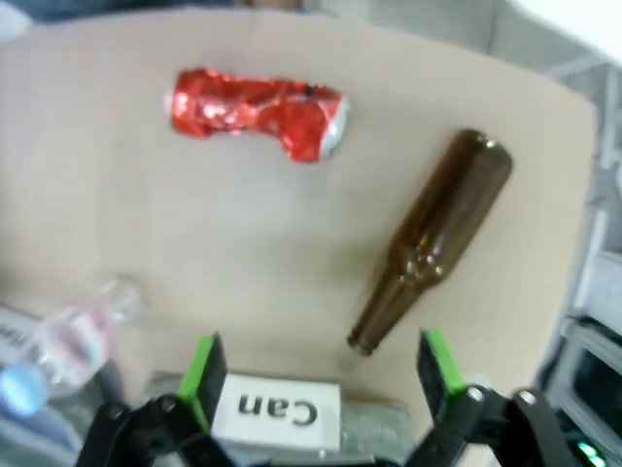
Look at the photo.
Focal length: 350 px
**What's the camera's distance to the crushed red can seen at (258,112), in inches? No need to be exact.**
9 in.

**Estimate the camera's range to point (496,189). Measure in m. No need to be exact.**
0.24 m.

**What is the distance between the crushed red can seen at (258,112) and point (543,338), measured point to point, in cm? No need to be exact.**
35 cm.

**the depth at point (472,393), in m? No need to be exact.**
0.09 m.

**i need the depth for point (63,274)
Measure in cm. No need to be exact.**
31 cm.

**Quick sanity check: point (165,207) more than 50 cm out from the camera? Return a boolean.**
False

